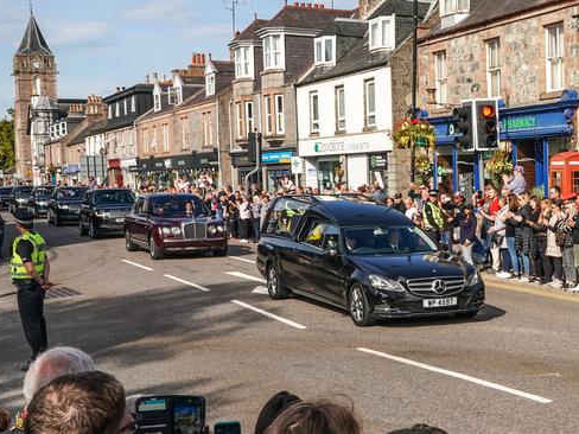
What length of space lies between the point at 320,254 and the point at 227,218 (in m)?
17.2

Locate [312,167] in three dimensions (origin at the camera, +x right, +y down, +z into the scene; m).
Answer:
(1.17, -2.48, 42.24)

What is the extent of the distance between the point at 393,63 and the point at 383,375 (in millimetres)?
26871

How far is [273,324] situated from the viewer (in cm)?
1265

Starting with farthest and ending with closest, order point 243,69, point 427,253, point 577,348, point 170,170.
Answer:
point 170,170
point 243,69
point 427,253
point 577,348

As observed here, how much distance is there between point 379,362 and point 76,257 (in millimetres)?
16401

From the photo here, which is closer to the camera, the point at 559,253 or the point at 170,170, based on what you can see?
the point at 559,253

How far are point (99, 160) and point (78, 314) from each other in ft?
143

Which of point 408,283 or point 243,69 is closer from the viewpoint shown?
point 408,283

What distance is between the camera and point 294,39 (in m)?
45.6

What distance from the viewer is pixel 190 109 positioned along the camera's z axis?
188 feet

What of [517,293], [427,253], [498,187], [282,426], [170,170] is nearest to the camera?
[282,426]

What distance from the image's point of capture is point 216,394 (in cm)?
850

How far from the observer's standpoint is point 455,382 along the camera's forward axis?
8.74 meters

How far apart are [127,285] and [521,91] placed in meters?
15.5

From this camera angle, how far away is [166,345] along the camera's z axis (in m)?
11.3

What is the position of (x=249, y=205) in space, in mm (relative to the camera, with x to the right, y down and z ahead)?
(-1347, -382, 28446)

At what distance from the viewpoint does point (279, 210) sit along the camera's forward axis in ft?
53.1

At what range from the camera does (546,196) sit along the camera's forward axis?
26439mm

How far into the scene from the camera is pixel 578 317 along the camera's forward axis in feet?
41.4

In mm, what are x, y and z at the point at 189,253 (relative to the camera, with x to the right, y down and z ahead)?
(-2768, 999, 23202)

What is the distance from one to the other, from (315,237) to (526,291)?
455 cm

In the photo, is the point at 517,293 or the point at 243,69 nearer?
the point at 517,293
